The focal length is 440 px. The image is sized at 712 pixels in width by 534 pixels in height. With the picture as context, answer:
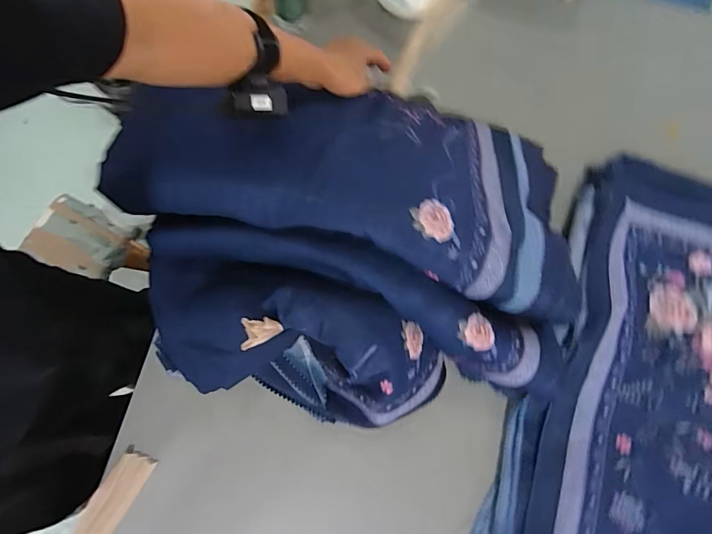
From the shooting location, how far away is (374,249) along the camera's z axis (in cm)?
48.9

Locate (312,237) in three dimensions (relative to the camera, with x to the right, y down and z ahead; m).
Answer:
(-0.051, -0.034, 0.500)

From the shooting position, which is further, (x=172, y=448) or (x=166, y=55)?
(x=172, y=448)

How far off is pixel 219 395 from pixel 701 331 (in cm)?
69.8

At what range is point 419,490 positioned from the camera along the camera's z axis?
651 millimetres

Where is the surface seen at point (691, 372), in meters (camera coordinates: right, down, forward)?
(0.452, 0.142, 0.623)

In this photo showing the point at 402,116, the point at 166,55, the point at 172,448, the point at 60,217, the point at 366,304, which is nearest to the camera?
the point at 166,55

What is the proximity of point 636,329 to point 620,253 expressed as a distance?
10.7 centimetres

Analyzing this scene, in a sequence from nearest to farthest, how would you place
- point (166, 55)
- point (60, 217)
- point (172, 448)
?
point (166, 55), point (172, 448), point (60, 217)

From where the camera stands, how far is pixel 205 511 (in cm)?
64.5

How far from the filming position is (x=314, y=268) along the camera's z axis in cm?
51.0

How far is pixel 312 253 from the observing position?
1.651ft

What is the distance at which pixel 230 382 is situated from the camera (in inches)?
24.47

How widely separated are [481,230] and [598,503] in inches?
15.47

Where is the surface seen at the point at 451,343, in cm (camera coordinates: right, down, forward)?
(11.6, 9.4, 55.2)

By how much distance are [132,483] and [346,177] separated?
1.653ft

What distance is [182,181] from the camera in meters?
0.511

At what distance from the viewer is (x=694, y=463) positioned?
604mm

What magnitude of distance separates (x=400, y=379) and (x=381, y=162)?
25.2cm

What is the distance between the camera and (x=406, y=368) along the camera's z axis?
52.0cm

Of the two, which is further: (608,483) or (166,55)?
(608,483)

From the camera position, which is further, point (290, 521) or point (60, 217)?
point (60, 217)

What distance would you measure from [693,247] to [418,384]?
470 mm
